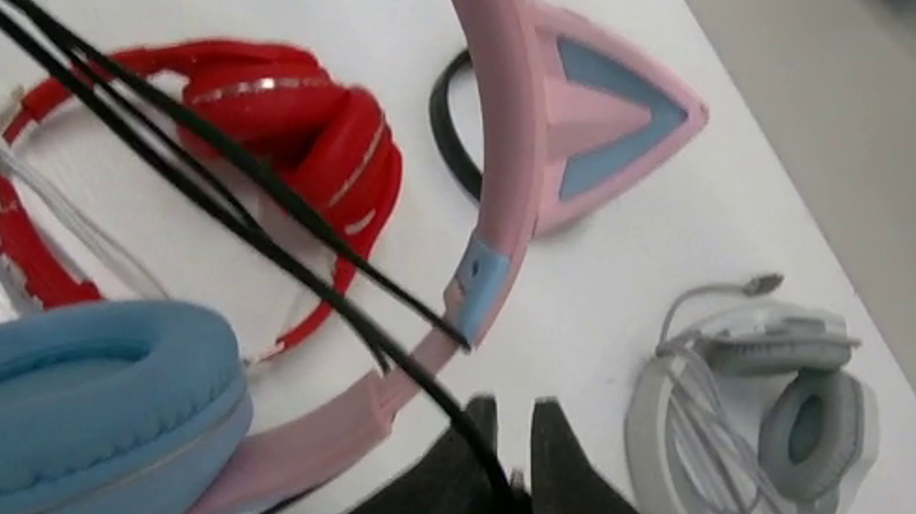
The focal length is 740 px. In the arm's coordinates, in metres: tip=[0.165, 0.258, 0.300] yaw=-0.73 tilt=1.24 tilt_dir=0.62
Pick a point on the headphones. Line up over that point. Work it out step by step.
Headphones: pixel (716, 490)
Where the gripper would land: (235, 470)
Error right in the image: about 0.335 m
Error up in the image: about -0.001 m
Image right, in the arm's axes = (cos(yaw), sin(yaw)) = (cos(-0.73), sin(-0.73)) = (0.745, -0.667)
Image up, in the arm's axes = (-sin(yaw), cos(yaw)) = (0.667, 0.745)
Move = error right * image right + error up * image up = 0.335 * (0.745, -0.667) + (-0.001) * (0.667, 0.745) = (0.249, -0.224) m
New position = tip + move = (0.165, 0.258) + (0.249, -0.224) = (0.414, 0.034) m
Length of the move = sqrt(0.249^2 + (-0.224)^2) = 0.335 m
Lined up already (within 0.02 m)? 0.335 >= 0.02, so no
